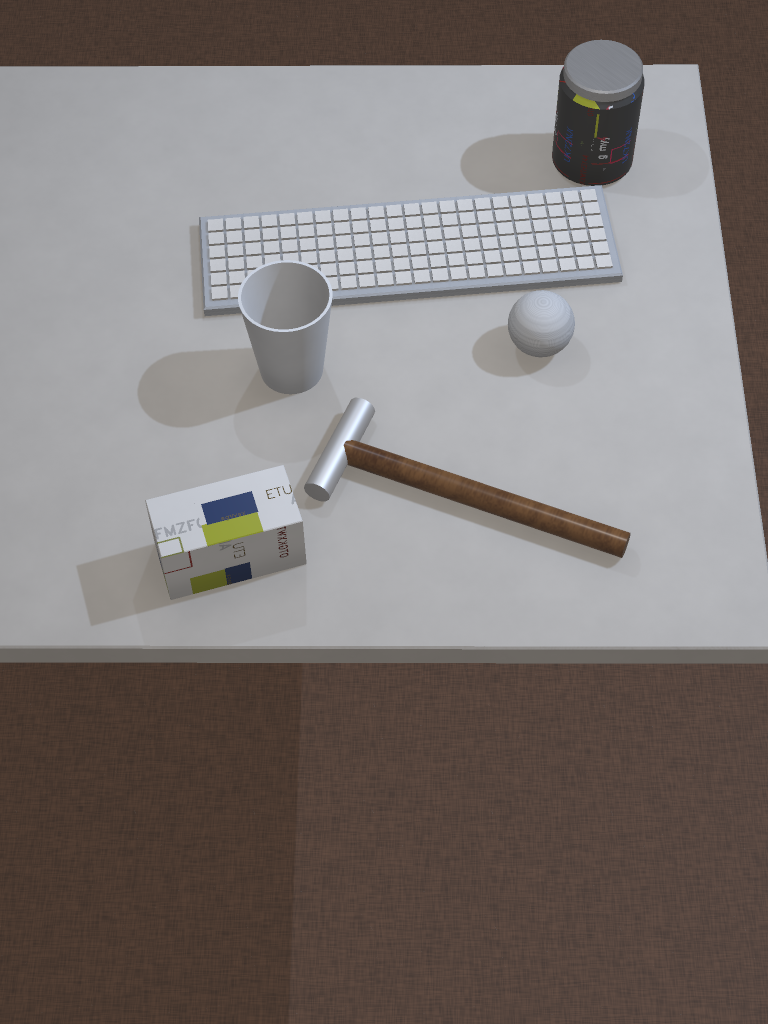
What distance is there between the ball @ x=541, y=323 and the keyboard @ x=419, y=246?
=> That's roughly 19 centimeters.
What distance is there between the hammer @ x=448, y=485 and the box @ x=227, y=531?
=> That's roughly 22 centimeters.
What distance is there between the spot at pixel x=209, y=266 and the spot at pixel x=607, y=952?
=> That's roughly 105 centimeters.
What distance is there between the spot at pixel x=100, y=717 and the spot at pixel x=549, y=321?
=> That's roughly 105 centimeters.
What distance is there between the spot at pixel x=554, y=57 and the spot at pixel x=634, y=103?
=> That's roughly 147 centimeters.
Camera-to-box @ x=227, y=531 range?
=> It's roughly 151 centimeters from the lens.
